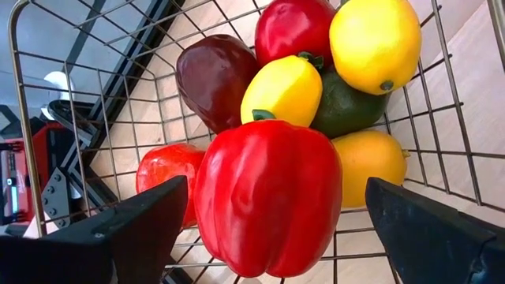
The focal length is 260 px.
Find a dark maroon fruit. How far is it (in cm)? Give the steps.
Pixel: (213, 79)
Edge pixels: (189, 108), (250, 50)
Apparent size = √((250 − 189)² + (108 − 50)²) = 84 px
Real size ≈ 6.7 cm
Distance = focal length × real size ÷ apparent size = 260 × 6.7 ÷ 84 = 20.7 cm
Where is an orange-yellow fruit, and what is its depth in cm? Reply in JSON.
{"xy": [371, 161], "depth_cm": 17.2}
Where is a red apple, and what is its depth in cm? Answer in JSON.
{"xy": [293, 28], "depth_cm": 17.6}
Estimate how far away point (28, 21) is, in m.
1.630
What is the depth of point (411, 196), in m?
0.085
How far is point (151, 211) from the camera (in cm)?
7.6
